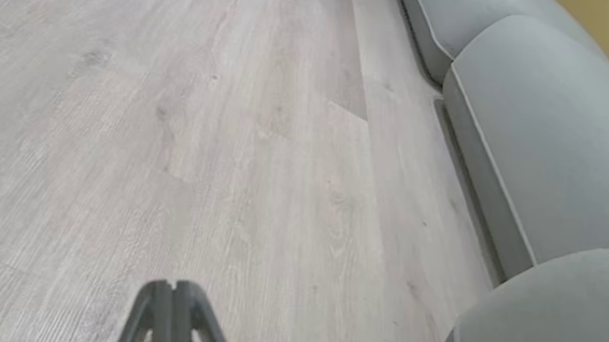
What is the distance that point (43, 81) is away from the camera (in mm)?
845

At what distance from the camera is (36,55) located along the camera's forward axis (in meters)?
0.884

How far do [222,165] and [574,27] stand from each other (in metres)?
1.633

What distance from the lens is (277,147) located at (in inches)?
44.42

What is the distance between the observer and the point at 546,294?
2.286ft

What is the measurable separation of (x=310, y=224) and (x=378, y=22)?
1.541m

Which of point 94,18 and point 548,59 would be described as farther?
point 548,59

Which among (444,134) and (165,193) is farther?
(444,134)

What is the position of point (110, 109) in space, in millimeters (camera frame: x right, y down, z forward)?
(-337, -113, 893)

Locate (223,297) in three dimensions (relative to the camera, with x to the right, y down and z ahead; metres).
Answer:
(-0.113, 0.177, 0.724)

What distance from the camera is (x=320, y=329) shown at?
2.608ft

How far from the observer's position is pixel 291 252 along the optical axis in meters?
0.893

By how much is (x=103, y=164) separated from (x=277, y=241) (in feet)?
1.031

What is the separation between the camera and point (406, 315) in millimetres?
950

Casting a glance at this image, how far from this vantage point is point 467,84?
173.9 cm

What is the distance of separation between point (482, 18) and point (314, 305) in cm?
142.4

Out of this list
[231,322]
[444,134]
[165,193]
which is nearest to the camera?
[231,322]

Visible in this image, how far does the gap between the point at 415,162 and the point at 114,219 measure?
0.937 metres

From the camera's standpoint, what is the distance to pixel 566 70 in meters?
1.466

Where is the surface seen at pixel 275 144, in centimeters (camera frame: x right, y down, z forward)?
(-6.3, -5.6, 113.1)

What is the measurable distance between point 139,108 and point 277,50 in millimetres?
660

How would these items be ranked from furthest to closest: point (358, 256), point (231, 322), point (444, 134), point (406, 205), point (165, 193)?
point (444, 134) → point (406, 205) → point (358, 256) → point (165, 193) → point (231, 322)

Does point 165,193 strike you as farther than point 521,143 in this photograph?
No
